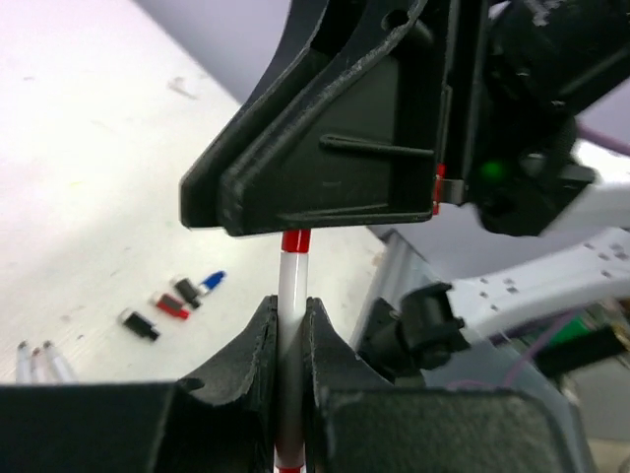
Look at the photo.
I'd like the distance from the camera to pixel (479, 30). 140 mm
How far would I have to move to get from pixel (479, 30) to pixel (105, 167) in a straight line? 428 mm
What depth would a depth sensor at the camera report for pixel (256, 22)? 645 mm
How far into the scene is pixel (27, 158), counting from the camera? 386 mm
